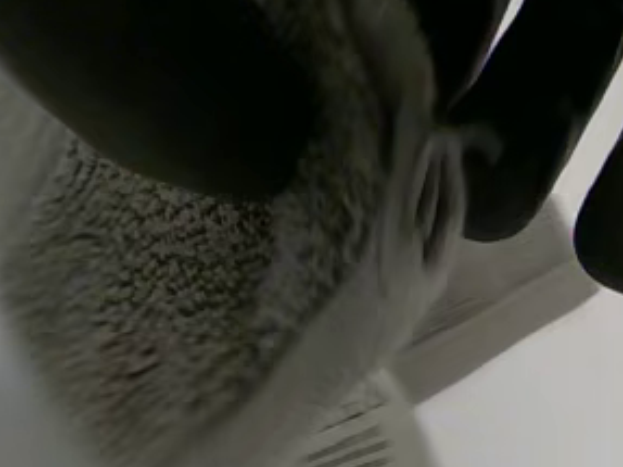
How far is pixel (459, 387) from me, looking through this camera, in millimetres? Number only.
311
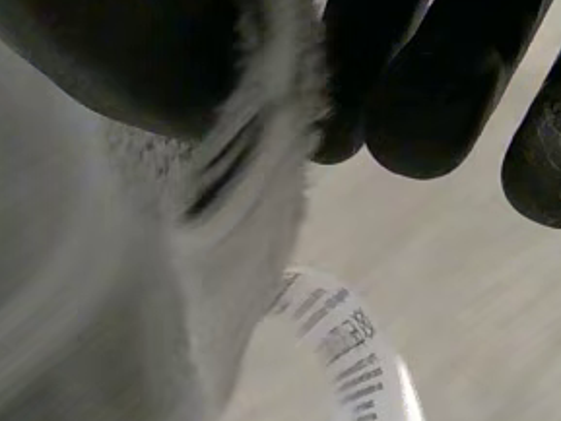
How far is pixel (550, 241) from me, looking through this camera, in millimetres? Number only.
551
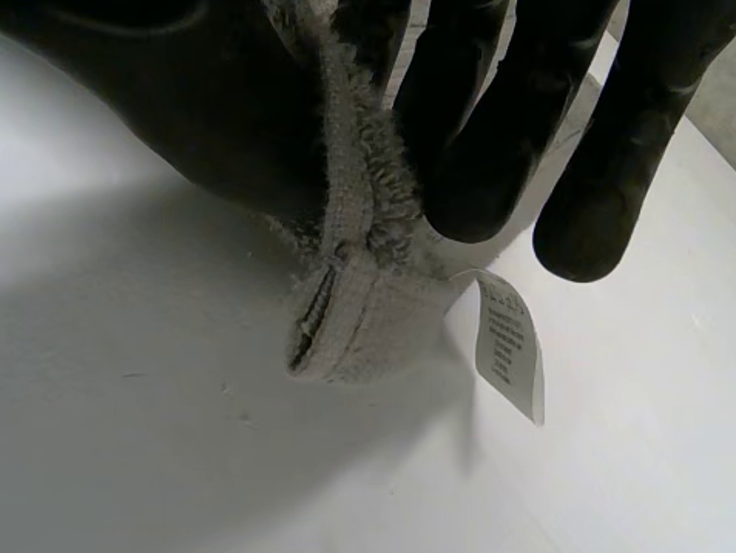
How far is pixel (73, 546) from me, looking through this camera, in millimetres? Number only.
103
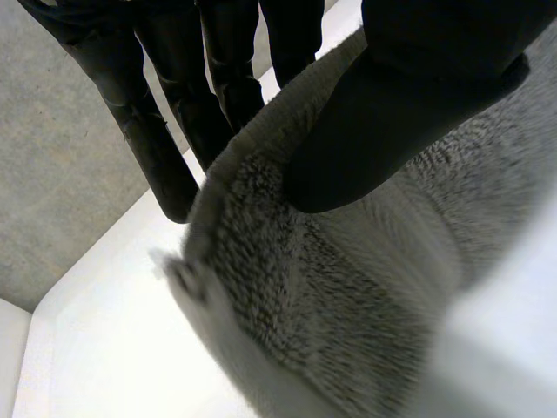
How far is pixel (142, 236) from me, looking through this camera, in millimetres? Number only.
539
